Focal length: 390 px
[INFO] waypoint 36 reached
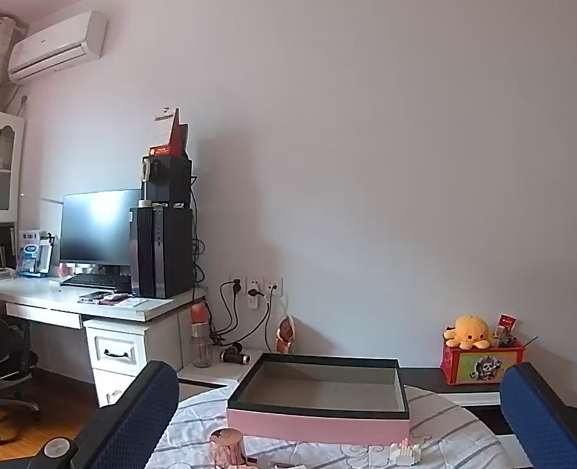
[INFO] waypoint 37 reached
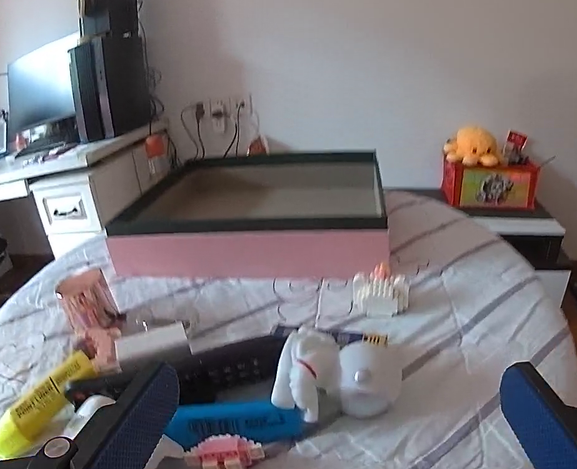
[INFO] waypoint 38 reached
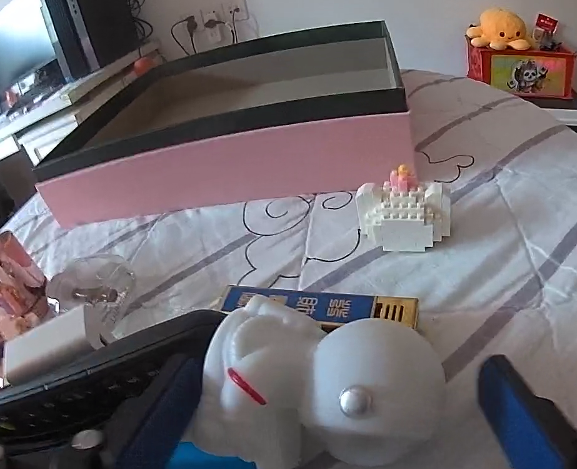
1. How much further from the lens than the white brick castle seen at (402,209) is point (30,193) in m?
1.84
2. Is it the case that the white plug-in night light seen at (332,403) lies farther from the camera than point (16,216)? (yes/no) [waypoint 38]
No.
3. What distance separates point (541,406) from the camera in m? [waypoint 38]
0.07
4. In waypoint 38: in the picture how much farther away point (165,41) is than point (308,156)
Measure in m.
1.08
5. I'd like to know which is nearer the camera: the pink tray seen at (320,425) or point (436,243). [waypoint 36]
pink tray seen at (320,425)
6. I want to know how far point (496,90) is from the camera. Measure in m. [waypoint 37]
1.23
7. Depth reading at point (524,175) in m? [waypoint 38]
0.20
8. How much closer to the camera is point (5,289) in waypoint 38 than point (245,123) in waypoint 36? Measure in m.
1.59
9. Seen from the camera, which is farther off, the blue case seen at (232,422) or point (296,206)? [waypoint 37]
point (296,206)
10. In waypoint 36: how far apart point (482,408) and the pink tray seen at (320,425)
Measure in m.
1.01
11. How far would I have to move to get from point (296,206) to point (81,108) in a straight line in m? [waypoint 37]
1.11
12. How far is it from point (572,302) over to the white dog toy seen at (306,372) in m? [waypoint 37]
1.61
